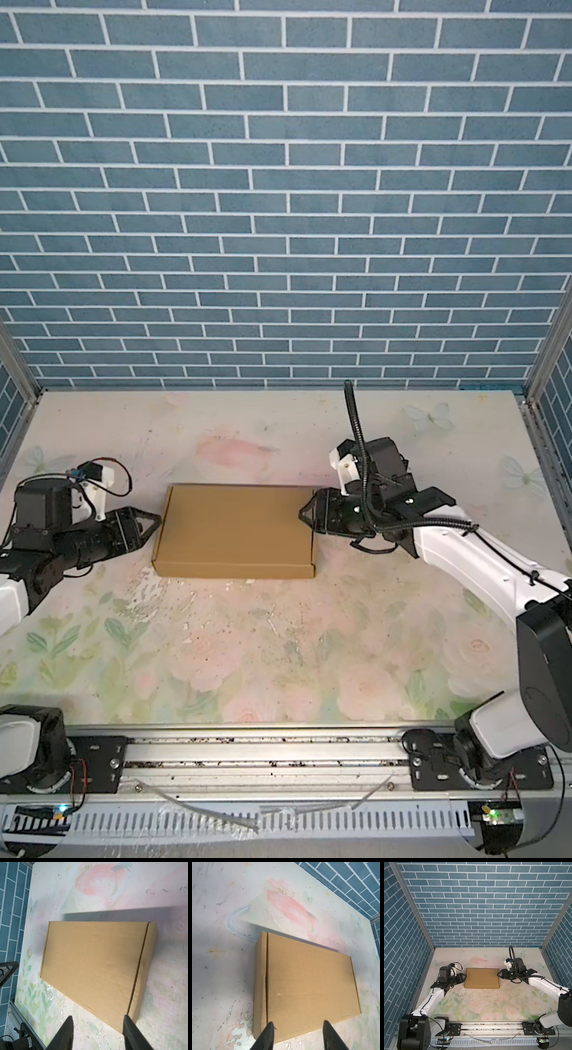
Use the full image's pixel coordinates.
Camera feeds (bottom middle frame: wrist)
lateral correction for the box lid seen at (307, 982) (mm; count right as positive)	22
